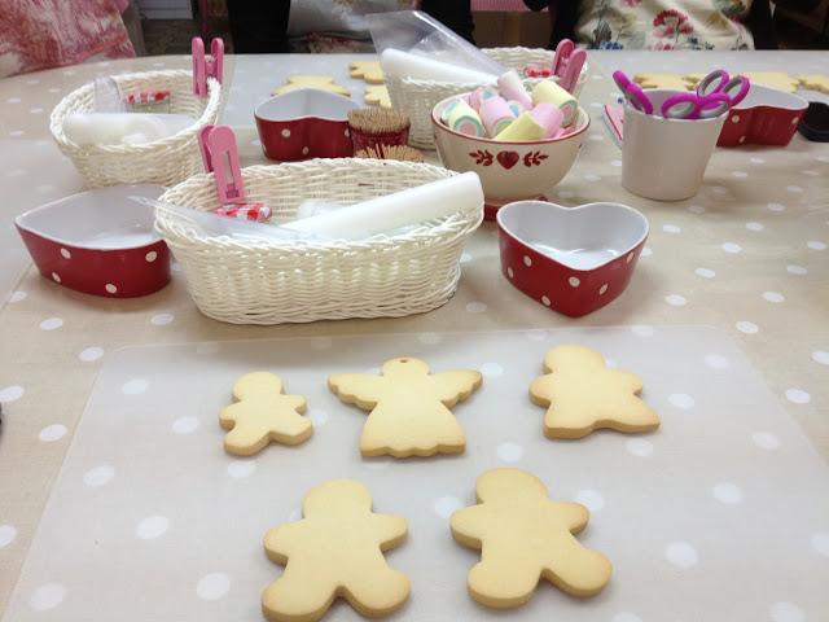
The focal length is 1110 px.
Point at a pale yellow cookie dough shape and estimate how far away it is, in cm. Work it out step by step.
Pixel: (525, 542)
Endpoints: (469, 507), (600, 590)
Span in the image = √((600 - 469)² + (590 - 507)²) = 155 px
True span ≈ 8.5 cm
Depth = focal length · true span / span in the image = 1110 · 8.5 / 155 = 60.9 cm
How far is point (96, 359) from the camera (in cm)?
74.3
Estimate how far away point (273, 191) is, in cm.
85.3
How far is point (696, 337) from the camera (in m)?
0.770
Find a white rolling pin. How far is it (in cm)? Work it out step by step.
Pixel: (397, 209)
Endpoints: (285, 227), (482, 191)
Span in the image = √((482 - 285)² + (227 - 191)²) = 200 px
True span ≈ 14.0 cm
Depth = focal length · true span / span in the image = 1110 · 14.0 / 200 = 77.7 cm
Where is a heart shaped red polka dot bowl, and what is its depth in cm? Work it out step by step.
Pixel: (570, 252)
Endpoints: (500, 249), (639, 254)
Span in the image = √((639 - 500)² + (254 - 249)²) = 139 px
True span ≈ 10.4 cm
Depth = focal length · true span / span in the image = 1110 · 10.4 / 139 = 83.1 cm
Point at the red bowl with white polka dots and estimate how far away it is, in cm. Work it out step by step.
Pixel: (99, 242)
Endpoints: (17, 227), (169, 254)
Span in the image = √((169 - 17)² + (254 - 227)²) = 154 px
True span ≈ 11.3 cm
Depth = focal length · true span / span in the image = 1110 · 11.3 / 154 = 81.4 cm
